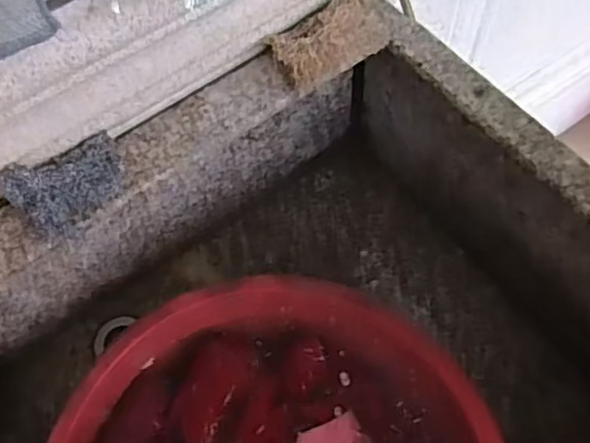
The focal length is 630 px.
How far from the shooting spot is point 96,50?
46.2cm

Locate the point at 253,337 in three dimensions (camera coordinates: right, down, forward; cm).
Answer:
(-3.9, 10.7, 58.0)

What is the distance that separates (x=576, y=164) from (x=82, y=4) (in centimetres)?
39.6

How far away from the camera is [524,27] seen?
2.952 feet

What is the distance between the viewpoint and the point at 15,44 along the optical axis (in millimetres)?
354

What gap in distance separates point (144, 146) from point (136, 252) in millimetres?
168

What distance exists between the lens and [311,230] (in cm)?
74.1

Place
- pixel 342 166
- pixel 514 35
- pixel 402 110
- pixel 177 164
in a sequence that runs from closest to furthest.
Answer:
pixel 177 164
pixel 402 110
pixel 342 166
pixel 514 35

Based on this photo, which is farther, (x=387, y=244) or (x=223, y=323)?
(x=387, y=244)

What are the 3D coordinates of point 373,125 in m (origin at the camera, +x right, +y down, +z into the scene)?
(0.091, -0.111, 0.738)

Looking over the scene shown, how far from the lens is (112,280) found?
0.69 meters

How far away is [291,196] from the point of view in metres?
0.76

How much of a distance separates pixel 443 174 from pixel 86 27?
1.280ft

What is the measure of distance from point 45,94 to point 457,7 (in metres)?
0.50

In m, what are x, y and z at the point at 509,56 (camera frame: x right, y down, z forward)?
(0.308, -0.238, 0.930)

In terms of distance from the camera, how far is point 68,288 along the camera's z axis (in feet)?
2.15

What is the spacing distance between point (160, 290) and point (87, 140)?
236 mm

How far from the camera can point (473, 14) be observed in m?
0.79

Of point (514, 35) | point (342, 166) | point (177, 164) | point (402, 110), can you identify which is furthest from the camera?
point (514, 35)

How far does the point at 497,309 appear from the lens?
0.68m

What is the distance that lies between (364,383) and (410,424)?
0.05m

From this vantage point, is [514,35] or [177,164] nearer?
[177,164]

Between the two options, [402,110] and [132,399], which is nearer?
[132,399]
